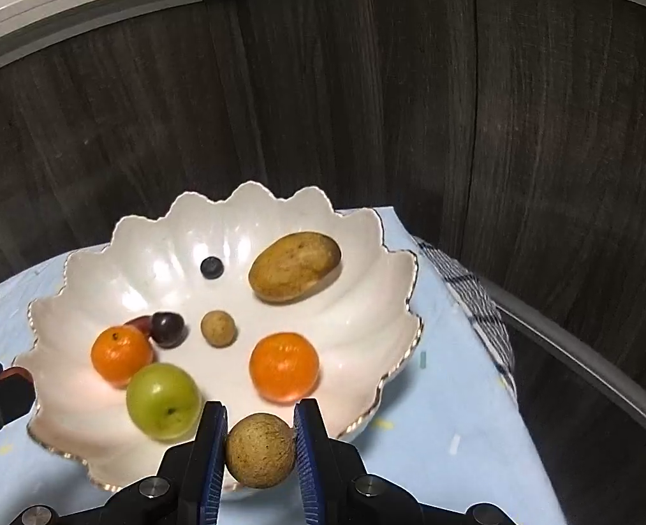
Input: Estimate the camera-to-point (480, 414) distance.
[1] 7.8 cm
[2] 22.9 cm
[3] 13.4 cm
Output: [2] 22.9 cm
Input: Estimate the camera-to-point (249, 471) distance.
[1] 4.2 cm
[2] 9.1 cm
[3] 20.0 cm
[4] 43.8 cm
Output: [2] 9.1 cm
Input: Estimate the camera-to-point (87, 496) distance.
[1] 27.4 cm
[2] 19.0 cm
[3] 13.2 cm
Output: [2] 19.0 cm
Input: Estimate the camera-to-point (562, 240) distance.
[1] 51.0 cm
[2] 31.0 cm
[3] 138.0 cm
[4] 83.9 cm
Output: [2] 31.0 cm
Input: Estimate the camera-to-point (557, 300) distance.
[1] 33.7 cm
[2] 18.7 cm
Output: [1] 33.7 cm
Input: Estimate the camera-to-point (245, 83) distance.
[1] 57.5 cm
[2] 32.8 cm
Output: [1] 57.5 cm
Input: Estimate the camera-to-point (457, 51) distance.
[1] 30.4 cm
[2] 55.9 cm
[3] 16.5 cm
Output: [1] 30.4 cm
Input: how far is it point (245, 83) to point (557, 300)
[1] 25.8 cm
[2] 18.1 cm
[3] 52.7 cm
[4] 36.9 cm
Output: [3] 52.7 cm
